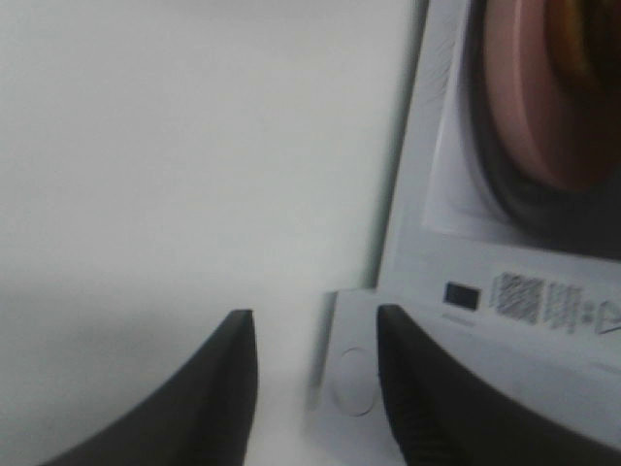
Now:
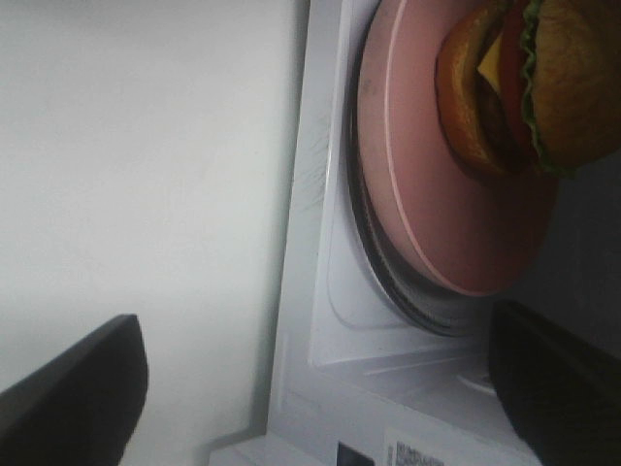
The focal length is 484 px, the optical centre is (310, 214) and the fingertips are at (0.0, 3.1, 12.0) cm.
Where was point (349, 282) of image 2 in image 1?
[457, 176]
